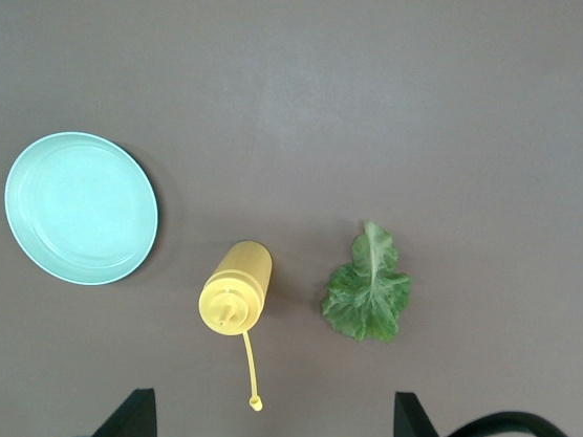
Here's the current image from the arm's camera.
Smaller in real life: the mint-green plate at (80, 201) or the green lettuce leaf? green lettuce leaf
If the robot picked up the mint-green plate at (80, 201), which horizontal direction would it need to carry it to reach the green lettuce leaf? right
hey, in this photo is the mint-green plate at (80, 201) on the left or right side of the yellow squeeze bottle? left
